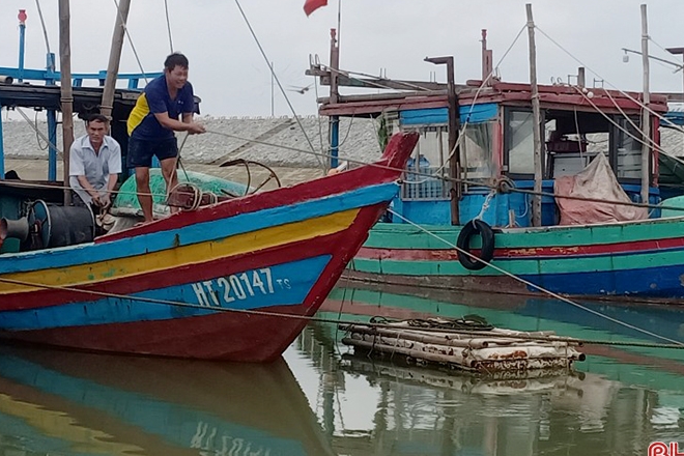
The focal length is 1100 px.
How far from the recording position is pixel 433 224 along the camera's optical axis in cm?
1585

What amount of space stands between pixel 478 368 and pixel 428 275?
7.01 meters

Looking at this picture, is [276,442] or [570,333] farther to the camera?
[570,333]

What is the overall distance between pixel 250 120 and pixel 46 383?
33.6m

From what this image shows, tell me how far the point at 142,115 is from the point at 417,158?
7.17 metres

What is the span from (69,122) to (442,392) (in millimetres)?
4557

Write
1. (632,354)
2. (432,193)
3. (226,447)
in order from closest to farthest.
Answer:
(226,447) < (632,354) < (432,193)

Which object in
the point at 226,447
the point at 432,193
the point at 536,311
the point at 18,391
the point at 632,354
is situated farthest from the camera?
the point at 432,193

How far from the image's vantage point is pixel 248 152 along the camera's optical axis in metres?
35.3

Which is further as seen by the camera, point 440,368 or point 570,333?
point 570,333

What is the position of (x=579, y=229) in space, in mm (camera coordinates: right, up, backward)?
(3007, -19, -13959)

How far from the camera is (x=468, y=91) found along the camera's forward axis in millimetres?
15351

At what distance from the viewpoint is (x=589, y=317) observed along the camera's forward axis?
1267 cm

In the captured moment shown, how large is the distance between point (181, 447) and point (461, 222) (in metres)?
9.15

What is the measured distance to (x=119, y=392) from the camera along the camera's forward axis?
828 centimetres

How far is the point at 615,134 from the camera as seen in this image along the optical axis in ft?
52.6

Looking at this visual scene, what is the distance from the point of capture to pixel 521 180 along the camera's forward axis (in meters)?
15.1

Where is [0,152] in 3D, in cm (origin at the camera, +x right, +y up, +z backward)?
(-356, 78, -1134)

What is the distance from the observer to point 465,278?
15.2 metres

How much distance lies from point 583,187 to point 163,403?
8632 mm

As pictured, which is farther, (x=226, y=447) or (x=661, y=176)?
(x=661, y=176)

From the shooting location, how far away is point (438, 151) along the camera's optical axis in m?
15.8

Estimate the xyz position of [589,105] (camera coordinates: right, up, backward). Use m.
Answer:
(3.43, 1.70, -15.28)
